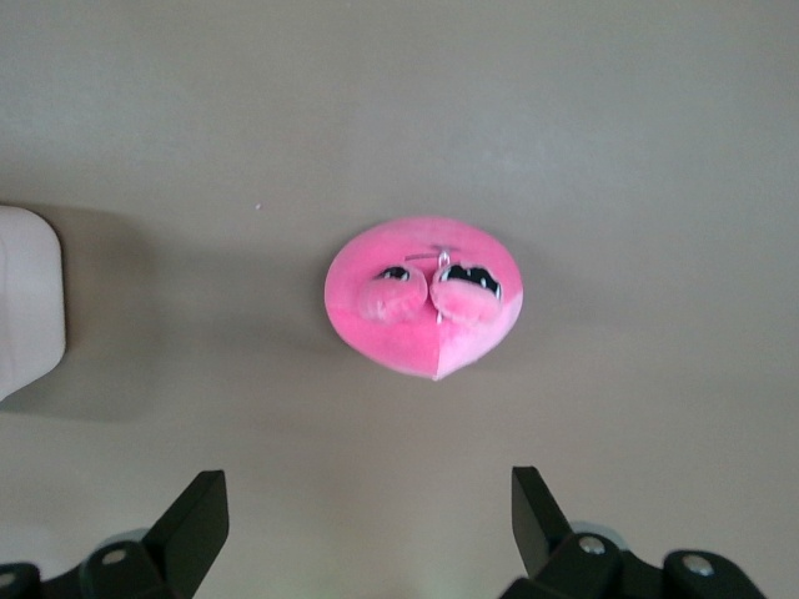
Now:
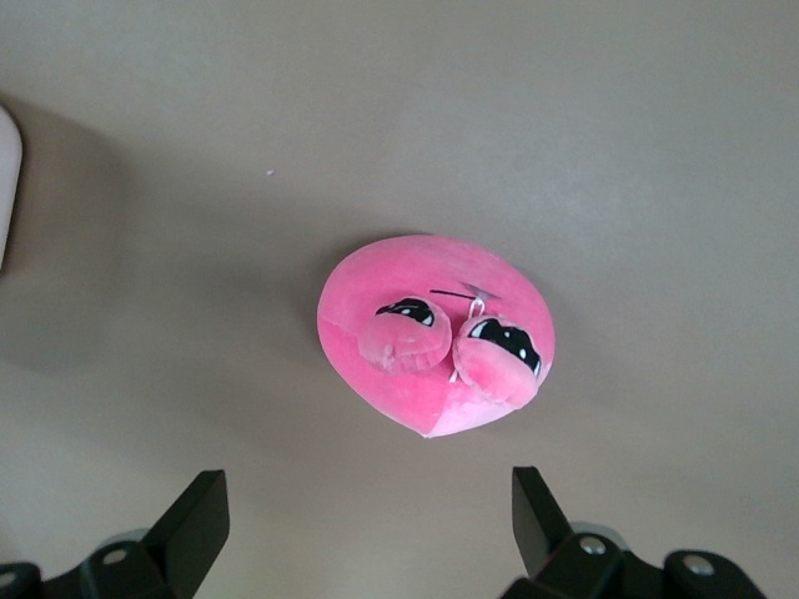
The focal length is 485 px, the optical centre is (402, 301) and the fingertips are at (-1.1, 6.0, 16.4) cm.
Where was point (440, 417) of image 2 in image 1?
[439, 354]
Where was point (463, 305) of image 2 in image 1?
[433, 262]
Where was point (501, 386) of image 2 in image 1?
[470, 309]
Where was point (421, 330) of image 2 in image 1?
[401, 284]
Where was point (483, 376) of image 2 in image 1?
[456, 305]
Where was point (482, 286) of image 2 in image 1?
[445, 244]
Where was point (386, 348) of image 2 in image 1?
[378, 303]
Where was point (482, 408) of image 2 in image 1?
[470, 339]
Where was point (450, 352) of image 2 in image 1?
[428, 296]
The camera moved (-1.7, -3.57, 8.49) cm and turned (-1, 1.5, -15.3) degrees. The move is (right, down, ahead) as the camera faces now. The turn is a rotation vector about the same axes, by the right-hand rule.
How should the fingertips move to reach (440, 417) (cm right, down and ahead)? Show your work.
Match in image 1: (439, 354)
Lens distortion: small
Without the rotation = (439, 354) rotated by (1, -1.5, 15.3) degrees = (412, 352)
Parallax in y = 352 - 417 = -65 px
Pixels from centre = 352 - 301 = 51 px
Depth = (focal length * move down - pixels from centre * move ahead) / parallax = (485 * (-3.57) - 51 * 8.49) / (-65) = (-1731.45 - 432.99) / (-65) = -2164.44 / (-65) = 33.3 cm
Right of the camera = (x - centre x) * depth / focal length = (440 - 402) * 33.3 / 485 = 2.6 cm
Down from the camera = (y - centre y) * depth / focal length = (417 - 301) * 33.3 / 485 = 8.0 cm
From the fingertips = (right, down, depth) - fingertips = (2.6, 8.0, 33.3) - (-1.1, 6.0, 16.4) = (3.7, 2.0, 16.9) cm
Would closing now pinch that exact spot? no
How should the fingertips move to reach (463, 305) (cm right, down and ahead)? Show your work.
Match in image 1: (433, 262)
Lens distortion: small
Without the rotation = (433, 262) rotated by (1, -1.5, 15.3) degrees = (431, 262)
Parallax in y = 262 - 305 = -43 px
Pixels from centre = 262 - 301 = -39 px
Depth = (focal length * move down - pixels from centre * move ahead) / parallax = (485 * (-3.57) - (-39) * 8.49) / (-43) = (-1731.45 - (-331.11)) / (-43) = -1400.34 / (-43) = 32.6 cm
Right of the camera = (x - centre x) * depth / focal length = (463 - 402) * 32.6 / 485 = 4.1 cm
Down from the camera = (y - centre y) * depth / focal length = (305 - 301) * 32.6 / 485 = 0.3 cm
From the fingertips = (right, down, depth) - fingertips = (4.1, 0.3, 32.6) - (-1.1, 6.0, 16.4) = (5.2, -5.7, 16.2) cm
Would closing now pinch that exact spot? no
